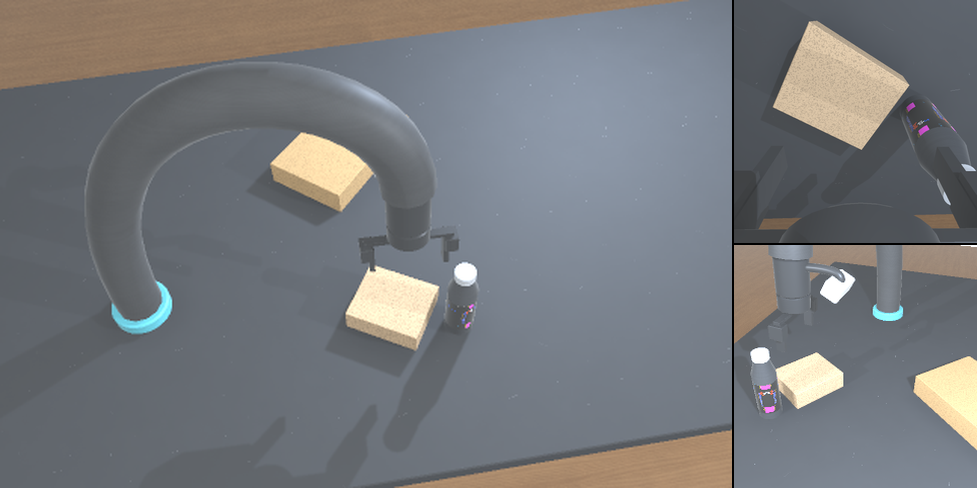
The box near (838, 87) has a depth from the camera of 20.2 cm.
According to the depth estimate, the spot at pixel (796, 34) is 21.4 cm from the camera.
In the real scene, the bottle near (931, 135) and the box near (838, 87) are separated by 10.3 cm, point to point.
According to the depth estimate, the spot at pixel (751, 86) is 24.4 cm from the camera.
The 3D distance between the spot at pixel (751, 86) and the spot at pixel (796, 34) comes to 8.6 cm.
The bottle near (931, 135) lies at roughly 16.5 cm from the camera.
